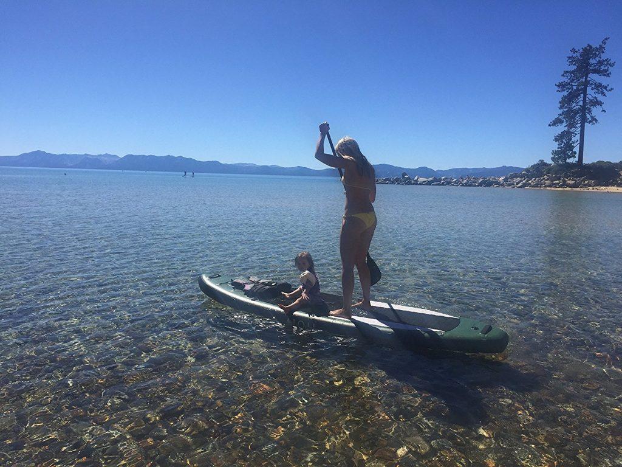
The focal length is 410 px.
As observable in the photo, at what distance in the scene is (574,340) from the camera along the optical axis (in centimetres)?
743

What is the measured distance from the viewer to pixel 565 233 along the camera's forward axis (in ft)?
69.1

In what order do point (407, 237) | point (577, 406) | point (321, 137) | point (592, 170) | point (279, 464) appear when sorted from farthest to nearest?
1. point (592, 170)
2. point (407, 237)
3. point (321, 137)
4. point (577, 406)
5. point (279, 464)

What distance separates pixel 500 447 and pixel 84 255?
13330mm

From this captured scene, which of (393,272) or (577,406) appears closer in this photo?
(577,406)

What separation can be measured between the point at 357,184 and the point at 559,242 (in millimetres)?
15470

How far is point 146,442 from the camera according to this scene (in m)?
4.56

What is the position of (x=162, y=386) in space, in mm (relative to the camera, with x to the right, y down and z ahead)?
(-2083, 2142, 5695)

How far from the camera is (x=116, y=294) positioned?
9.61m

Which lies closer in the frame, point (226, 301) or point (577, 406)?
point (577, 406)

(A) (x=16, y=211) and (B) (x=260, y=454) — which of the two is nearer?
(B) (x=260, y=454)

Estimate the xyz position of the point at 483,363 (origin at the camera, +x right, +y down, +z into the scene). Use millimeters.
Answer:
(2753, 2083, 6492)

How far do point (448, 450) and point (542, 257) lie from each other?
12.8m

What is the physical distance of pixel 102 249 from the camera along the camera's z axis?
14.5 m

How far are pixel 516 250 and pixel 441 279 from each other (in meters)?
6.48

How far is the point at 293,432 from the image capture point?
4801 mm

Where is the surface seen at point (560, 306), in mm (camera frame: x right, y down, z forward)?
(5799, 1688, 9445)

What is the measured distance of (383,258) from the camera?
48.1 feet

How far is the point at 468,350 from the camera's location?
655cm

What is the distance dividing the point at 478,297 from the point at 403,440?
631 cm

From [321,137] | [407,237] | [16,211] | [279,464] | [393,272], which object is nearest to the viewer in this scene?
[279,464]

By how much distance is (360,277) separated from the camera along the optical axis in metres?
7.92

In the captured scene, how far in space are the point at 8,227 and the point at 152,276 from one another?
39.8 ft
